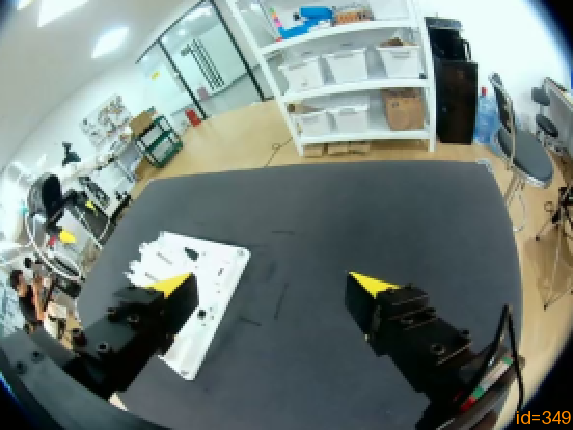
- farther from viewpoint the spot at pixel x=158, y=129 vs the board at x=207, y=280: the spot at pixel x=158, y=129
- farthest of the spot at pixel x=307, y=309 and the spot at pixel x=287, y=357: the spot at pixel x=307, y=309
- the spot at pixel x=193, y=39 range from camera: 226.9 cm
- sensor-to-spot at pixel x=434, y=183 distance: 30.1 cm
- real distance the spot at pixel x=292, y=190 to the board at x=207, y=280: 24.0 cm
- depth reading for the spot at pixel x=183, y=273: 37.5 cm
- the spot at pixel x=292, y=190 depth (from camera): 42.1 cm
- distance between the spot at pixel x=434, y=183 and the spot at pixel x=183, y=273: 50.8 cm
